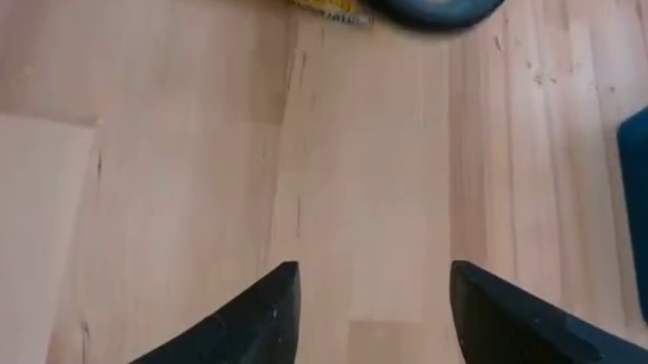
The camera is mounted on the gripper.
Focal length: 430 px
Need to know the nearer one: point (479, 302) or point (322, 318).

point (479, 302)

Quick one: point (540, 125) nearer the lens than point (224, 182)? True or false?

false

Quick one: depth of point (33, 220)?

0.194 m

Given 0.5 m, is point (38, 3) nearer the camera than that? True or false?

true

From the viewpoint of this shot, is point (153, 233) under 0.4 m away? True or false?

true

